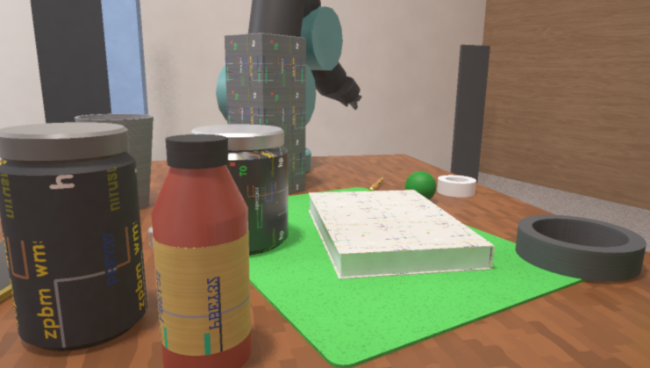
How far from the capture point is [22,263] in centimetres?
24.7

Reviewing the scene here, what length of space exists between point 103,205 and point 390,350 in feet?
0.585

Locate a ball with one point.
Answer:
(422, 184)

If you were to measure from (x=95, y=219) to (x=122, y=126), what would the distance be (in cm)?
5.7

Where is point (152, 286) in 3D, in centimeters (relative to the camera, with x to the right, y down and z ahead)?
(-12.7, 7.6, 34.3)

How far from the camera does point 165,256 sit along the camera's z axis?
225mm

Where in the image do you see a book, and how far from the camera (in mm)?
(394,235), 386 mm

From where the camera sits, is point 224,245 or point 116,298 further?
point 116,298

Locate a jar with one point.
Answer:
(71, 232)

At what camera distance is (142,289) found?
0.288 m

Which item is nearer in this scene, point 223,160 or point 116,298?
point 223,160

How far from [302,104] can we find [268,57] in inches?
3.14

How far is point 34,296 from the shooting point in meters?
0.249

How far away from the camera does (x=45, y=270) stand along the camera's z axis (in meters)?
0.245

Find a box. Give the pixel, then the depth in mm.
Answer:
[270, 90], 559 mm

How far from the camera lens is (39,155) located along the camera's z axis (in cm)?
23.4

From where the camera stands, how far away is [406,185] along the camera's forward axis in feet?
1.882

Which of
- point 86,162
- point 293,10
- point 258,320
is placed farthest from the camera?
point 293,10

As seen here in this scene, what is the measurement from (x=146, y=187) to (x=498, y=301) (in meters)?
0.404

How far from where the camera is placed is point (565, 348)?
26.7 cm

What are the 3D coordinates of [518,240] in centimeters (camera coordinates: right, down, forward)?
(17.3, 5.0, 40.2)
